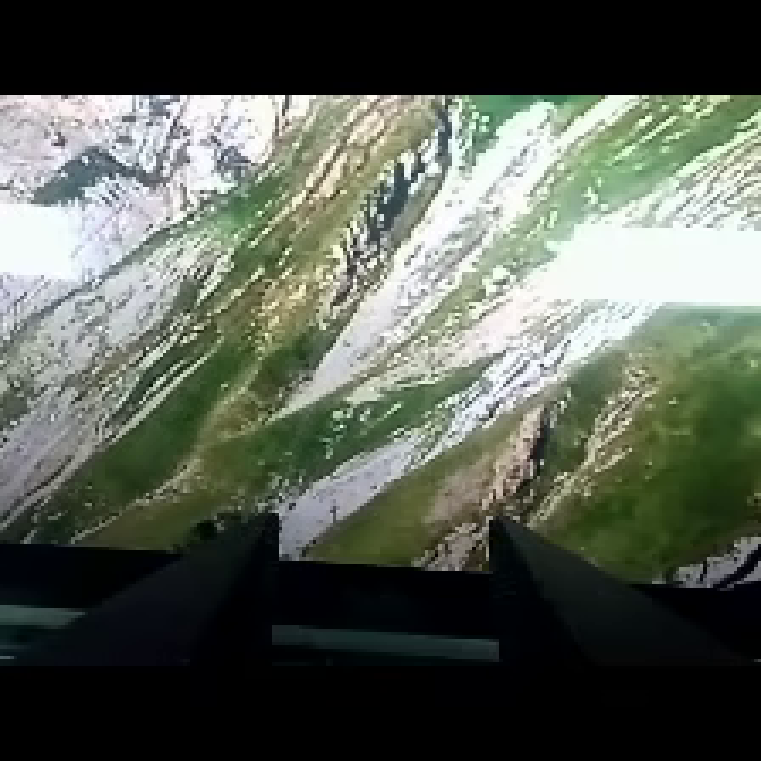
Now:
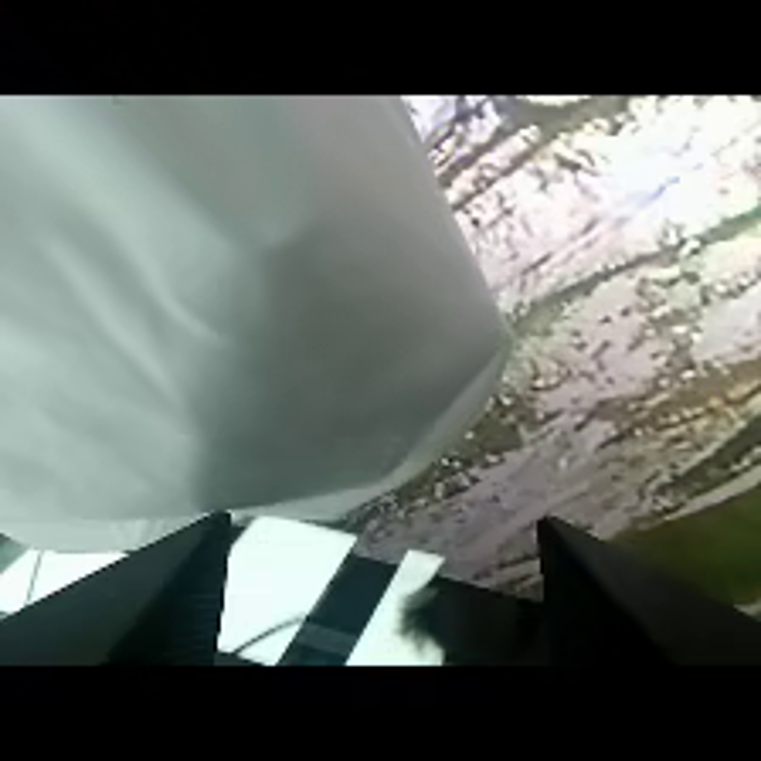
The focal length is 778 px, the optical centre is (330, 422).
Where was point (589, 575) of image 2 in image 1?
on the gripper
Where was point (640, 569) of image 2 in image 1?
on the gripper
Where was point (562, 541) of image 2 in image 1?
on the gripper
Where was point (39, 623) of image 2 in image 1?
on the gripper
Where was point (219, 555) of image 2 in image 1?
on the gripper
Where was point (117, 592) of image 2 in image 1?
on the gripper
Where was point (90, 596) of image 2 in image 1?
on the gripper
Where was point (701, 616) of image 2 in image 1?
on the gripper
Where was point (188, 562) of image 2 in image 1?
on the gripper
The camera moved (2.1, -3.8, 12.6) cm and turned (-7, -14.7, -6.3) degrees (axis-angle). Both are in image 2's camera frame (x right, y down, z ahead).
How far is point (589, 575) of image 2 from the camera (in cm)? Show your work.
In image 1: it moves with the camera, so can't triangulate
Depth ≈ 14.1 cm
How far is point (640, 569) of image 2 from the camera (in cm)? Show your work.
In image 1: it moves with the camera, so can't triangulate
Depth ≈ 13.6 cm
